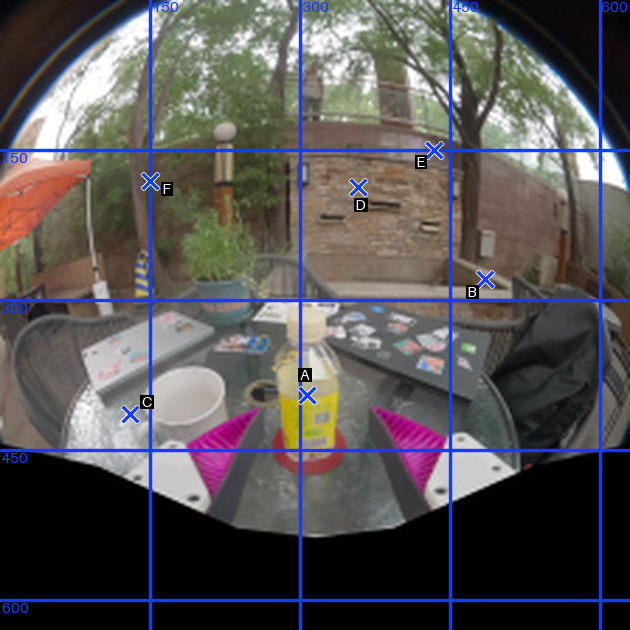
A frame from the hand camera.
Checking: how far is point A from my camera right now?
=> 0.21 metres
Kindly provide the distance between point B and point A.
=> 2.81 metres
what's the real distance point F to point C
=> 3.54 metres
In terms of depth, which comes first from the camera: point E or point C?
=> point C
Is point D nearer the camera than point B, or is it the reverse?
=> point B
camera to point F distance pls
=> 2.41 metres
